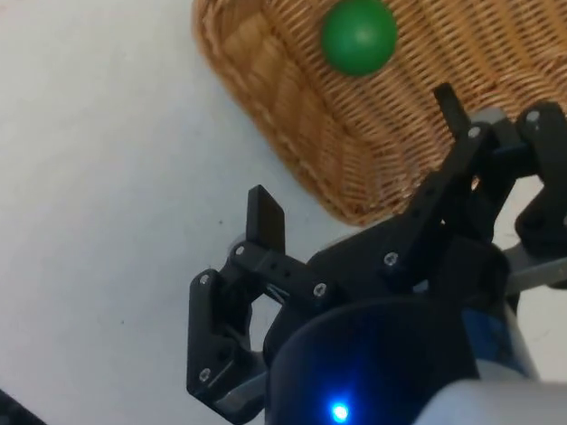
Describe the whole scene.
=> A black robotic gripper with a glowing blue light reaches over a pale surface. Near the top right is a brown wicker basket with a green ball in it.
Taking 500 mm as the threshold, is the spot at pixel (x=494, y=101) beyond it from the camera? Return JSON.
=> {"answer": false}
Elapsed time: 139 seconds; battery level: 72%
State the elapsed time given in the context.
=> 139 seconds
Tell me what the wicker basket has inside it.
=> A green ball is in the wicker basket.
Tell me if the spot at pixel (x=532, y=347) is farther away than the basket at pixel (x=292, y=114). Return JSON.
=> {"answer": true}
Estimate the camera's range to the spot at pixel (x=57, y=26). Measure in mm. A rough figure will do. Return JSON.
=> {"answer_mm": 355}
which one is more distant the spot at pixel (x=362, y=118) or the ball at pixel (x=358, y=33)
Return JSON.
=> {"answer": "spot at pixel (x=362, y=118)"}
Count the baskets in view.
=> There is one basket in view.
